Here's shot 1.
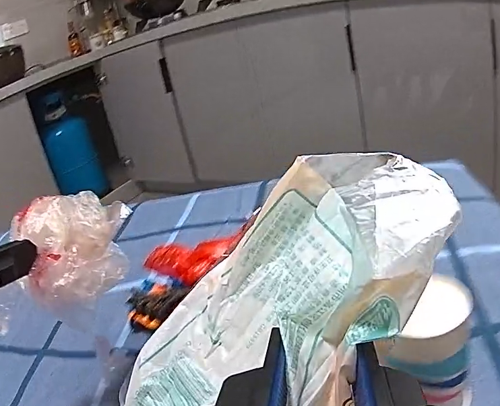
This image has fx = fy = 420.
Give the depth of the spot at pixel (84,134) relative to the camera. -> From the lens, the spot at pixel (84,134) is about 6.5 feet away.
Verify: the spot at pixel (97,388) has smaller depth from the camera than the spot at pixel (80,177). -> yes
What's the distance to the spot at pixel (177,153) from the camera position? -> The camera is separated from the spot at pixel (177,153) by 6.2 feet.
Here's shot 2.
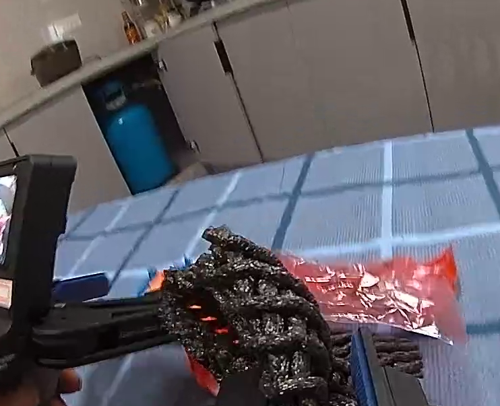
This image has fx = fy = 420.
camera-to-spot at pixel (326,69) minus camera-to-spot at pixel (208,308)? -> The difference in camera distance, the spot at pixel (326,69) minus the spot at pixel (208,308), is 4.2 feet.
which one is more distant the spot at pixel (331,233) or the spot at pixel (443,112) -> Between the spot at pixel (443,112) and the spot at pixel (331,233), the one that lies farther from the camera is the spot at pixel (443,112).
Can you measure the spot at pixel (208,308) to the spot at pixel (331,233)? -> A straight line from the spot at pixel (208,308) to the spot at pixel (331,233) would be 0.9 feet long.
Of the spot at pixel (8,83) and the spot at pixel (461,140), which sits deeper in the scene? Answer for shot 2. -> Of the spot at pixel (8,83) and the spot at pixel (461,140), the one sitting further away is the spot at pixel (8,83).
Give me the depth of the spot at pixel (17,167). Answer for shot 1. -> The range from the camera to the spot at pixel (17,167) is 5.3 feet.
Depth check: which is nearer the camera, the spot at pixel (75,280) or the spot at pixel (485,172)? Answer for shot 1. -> Measured from the camera, the closer of the spot at pixel (75,280) and the spot at pixel (485,172) is the spot at pixel (75,280).
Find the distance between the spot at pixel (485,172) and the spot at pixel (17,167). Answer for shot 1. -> As the crow flies, the spot at pixel (485,172) to the spot at pixel (17,167) is 5.9 feet.
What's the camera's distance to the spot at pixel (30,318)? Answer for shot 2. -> The spot at pixel (30,318) is at a depth of 0.5 feet.
